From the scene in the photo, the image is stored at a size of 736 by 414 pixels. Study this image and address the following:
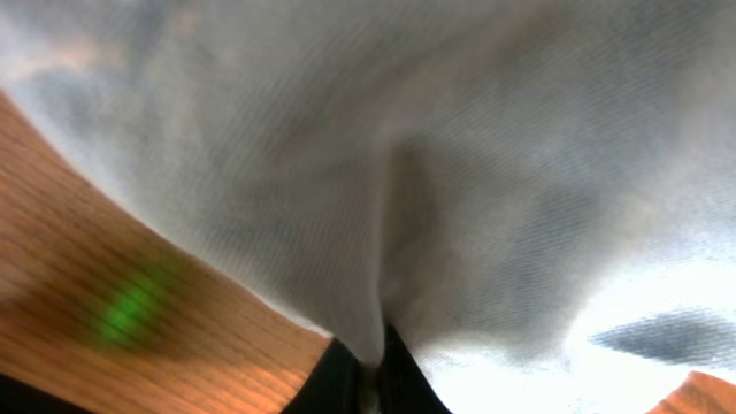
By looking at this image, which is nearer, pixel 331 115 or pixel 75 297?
pixel 331 115

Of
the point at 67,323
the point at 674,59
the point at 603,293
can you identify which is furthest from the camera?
the point at 67,323

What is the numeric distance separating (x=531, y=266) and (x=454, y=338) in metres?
0.026

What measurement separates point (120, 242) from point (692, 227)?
0.379ft

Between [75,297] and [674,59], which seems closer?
[674,59]

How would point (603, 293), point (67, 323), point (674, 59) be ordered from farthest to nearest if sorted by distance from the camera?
point (67, 323)
point (603, 293)
point (674, 59)

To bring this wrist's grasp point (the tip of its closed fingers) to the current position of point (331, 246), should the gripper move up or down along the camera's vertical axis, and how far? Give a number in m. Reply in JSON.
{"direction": "up", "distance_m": 0.026}

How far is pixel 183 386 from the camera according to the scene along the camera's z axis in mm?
116

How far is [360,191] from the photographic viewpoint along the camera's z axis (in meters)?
0.071

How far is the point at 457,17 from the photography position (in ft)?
0.171

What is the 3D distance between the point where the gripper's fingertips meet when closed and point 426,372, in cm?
1.8

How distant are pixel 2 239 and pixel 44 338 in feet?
0.123

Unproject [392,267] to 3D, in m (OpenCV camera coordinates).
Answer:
(0.005, 0.013, 0.081)

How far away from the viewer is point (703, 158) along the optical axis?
61mm

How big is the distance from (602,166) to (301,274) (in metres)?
0.060

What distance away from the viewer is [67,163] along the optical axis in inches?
2.74

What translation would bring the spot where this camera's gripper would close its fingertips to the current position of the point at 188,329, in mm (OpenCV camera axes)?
(-47, -2, 3)

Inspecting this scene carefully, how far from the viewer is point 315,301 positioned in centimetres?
8.3

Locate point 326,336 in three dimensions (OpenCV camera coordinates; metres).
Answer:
(-0.011, 0.033, 0.095)

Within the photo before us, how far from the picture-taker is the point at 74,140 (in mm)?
66

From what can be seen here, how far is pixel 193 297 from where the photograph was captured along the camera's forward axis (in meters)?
0.091

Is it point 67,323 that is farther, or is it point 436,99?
point 67,323

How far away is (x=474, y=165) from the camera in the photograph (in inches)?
2.59

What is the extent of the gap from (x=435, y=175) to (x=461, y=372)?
0.188 feet

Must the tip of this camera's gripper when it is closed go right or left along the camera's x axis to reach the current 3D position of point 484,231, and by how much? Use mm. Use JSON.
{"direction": "right", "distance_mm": 24}

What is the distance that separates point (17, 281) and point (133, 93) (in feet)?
0.221

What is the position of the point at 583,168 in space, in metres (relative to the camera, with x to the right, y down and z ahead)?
(0.037, -0.007, 0.064)
